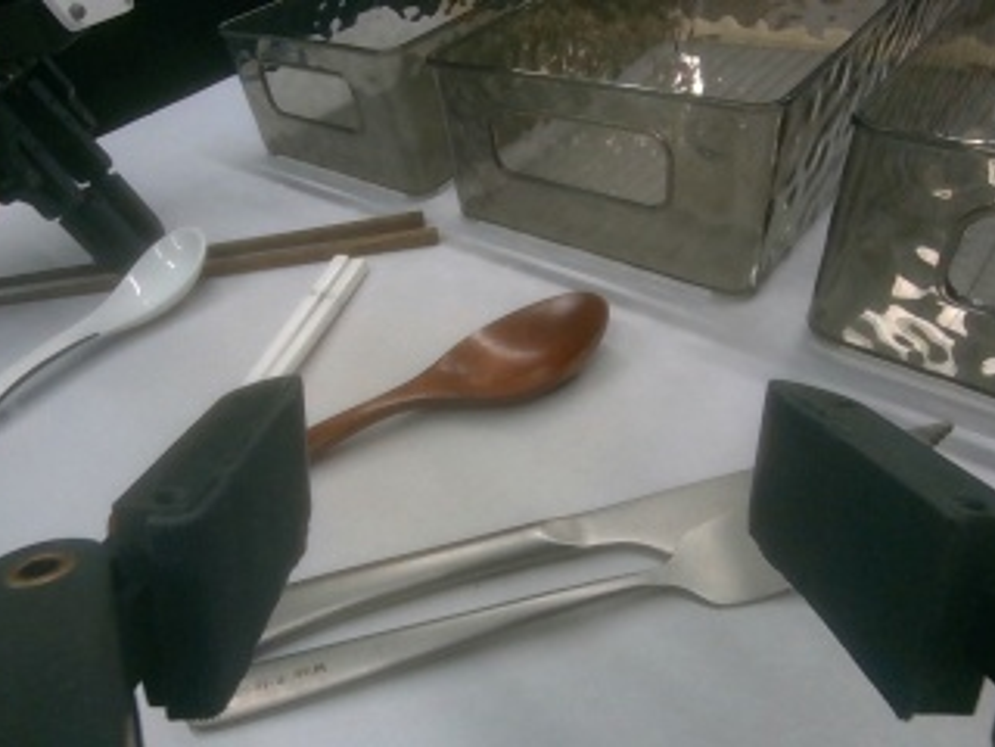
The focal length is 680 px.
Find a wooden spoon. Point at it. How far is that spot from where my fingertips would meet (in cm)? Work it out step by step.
Where the fingertips would meet: pixel (522, 413), depth ~ 11.2 cm
Wooden spoon: pixel (520, 356), depth ~ 23.3 cm
Forward = object depth - fingertip depth = 23.3 - 11.2 = 12.1 cm
Right of the fingertips ~ 0.9 cm
Down from the fingertips ~ -1.3 cm
Distance = sqrt(forward**2 + right**2 + down**2) = sqrt(12.1**2 + 0.9**2 + (-1.3)**2) = 12.2 cm
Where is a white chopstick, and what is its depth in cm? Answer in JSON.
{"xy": [315, 312], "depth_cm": 29.3}
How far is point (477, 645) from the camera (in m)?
0.176
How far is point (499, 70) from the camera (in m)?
0.264
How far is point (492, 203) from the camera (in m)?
0.315
